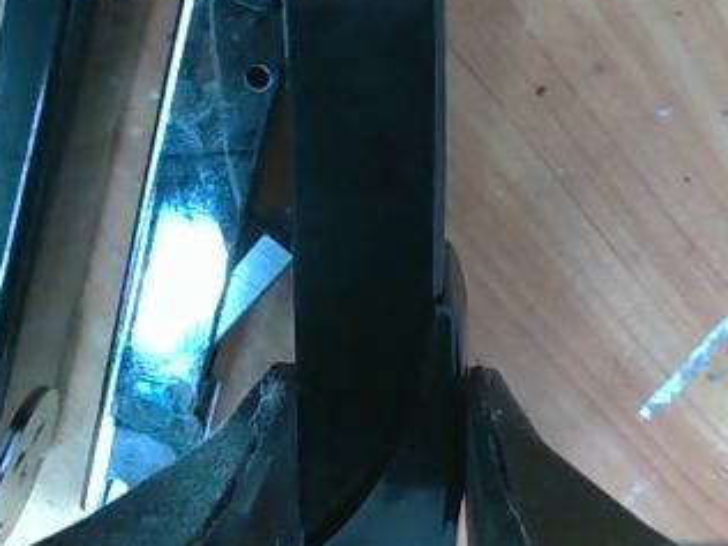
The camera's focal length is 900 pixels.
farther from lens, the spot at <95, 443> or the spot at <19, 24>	spot at <95, 443>
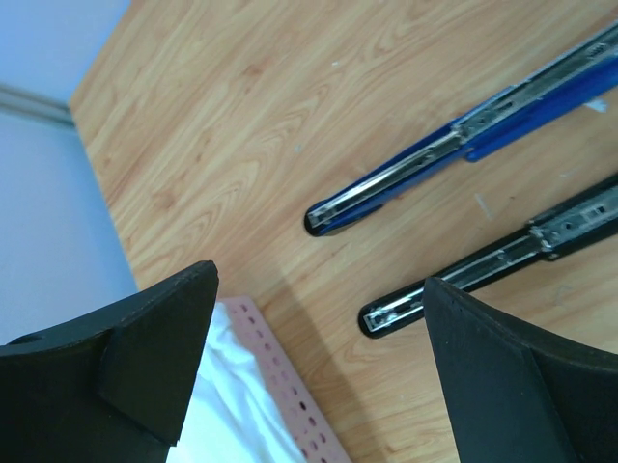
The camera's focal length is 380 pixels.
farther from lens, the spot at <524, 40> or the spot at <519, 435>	spot at <524, 40>
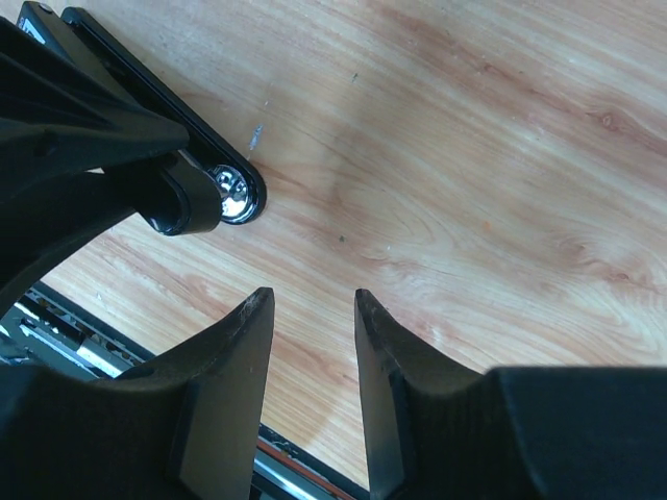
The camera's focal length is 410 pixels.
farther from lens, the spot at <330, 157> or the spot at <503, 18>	spot at <330, 157>
